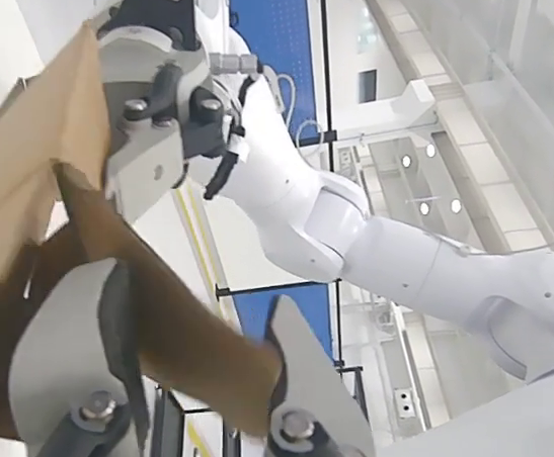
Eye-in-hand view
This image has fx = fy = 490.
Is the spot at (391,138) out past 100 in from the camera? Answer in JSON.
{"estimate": true}
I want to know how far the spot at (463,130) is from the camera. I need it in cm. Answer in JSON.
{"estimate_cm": 591.3}
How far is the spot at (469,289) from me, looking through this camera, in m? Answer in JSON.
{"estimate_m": 0.537}
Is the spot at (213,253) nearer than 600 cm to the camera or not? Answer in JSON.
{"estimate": true}
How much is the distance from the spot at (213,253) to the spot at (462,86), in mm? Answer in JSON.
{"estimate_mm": 3727}
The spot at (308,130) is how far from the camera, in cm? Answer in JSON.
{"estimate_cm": 353.3}
